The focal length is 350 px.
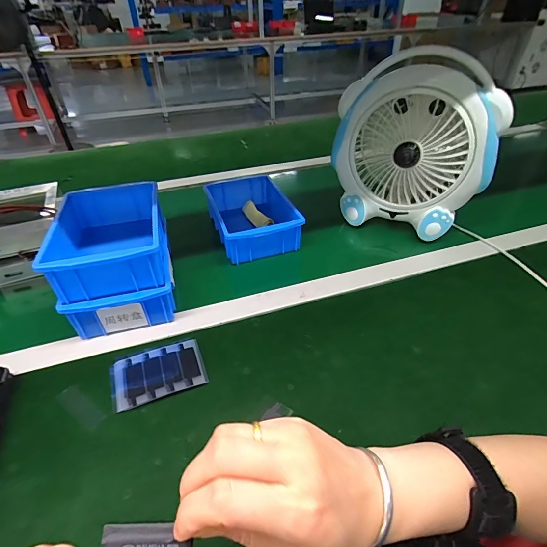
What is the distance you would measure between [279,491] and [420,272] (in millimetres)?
483

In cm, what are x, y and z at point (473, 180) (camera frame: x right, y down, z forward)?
(34.2, -15.8, 59.7)

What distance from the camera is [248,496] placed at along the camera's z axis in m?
0.16

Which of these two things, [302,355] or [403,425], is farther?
[302,355]

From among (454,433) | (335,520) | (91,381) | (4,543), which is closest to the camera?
(335,520)

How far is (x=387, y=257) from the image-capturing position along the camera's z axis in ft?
2.29

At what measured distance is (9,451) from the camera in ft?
1.14

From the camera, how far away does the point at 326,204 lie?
2.382 ft

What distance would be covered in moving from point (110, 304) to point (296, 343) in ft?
0.78

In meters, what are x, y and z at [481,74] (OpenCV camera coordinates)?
(0.318, -0.304, 0.534)

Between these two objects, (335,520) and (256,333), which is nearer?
(335,520)

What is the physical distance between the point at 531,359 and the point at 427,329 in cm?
12.3

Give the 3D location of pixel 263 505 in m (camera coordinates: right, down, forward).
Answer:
(-0.004, 0.105, 0.159)

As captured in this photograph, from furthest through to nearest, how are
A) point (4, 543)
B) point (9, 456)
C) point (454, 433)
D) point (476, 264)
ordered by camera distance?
point (476, 264) > point (9, 456) > point (4, 543) > point (454, 433)

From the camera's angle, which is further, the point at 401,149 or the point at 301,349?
the point at 401,149

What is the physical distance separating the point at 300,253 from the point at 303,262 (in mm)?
21

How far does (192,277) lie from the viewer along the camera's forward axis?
28.41 inches

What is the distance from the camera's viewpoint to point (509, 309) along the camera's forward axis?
518 mm

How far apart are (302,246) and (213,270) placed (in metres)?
0.20

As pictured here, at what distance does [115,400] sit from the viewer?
0.39 m

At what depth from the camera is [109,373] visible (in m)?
0.42

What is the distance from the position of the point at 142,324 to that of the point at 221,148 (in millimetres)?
714

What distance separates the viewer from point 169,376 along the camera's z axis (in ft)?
1.34
